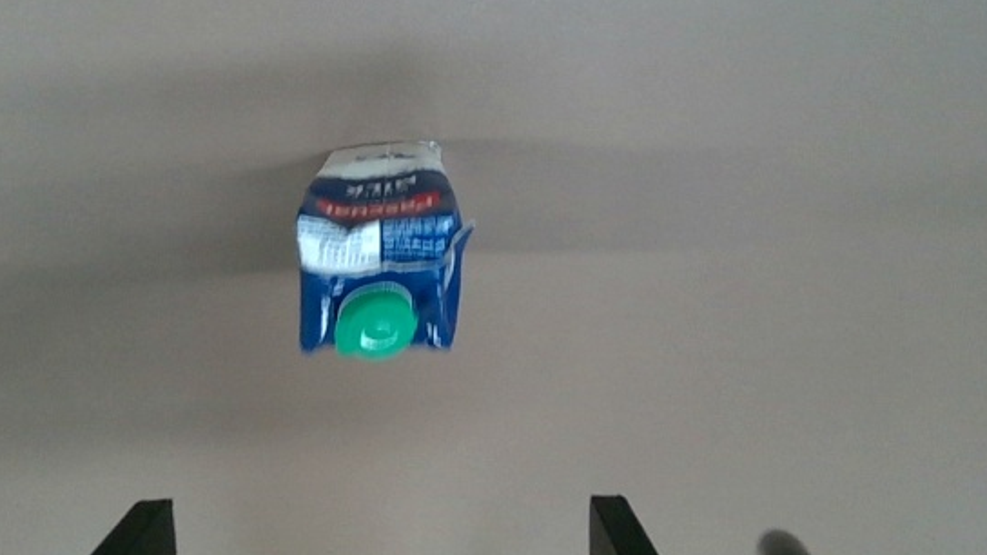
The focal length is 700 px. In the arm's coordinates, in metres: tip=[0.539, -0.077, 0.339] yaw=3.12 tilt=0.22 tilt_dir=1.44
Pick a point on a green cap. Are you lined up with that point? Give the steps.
Green cap: pixel (378, 314)
Spot straight below the gripper: (407, 283)
Offset right in the image ≈ -0.013 m
Offset up in the image ≈ -0.011 m
Image right, in the arm's axes = (cos(yaw), sin(yaw)) = (cos(3.12), sin(3.12)) = (-1.000, 0.022)
Image up, in the arm's axes = (-sin(yaw), cos(yaw)) = (-0.022, -1.000)
Move = offset right * image right + offset up * image up = -0.013 * (-1.000, 0.022) + (-0.011) * (-0.022, -1.000) = (0.013, 0.011) m
New position = tip + move = (0.539, -0.077) + (0.013, 0.011) = (0.552, -0.066) m
Length of the move = sqrt(0.013^2 + 0.011^2) = 0.017 m
Lined up (within 0.02 m)? 0.017 < 0.02, so yes
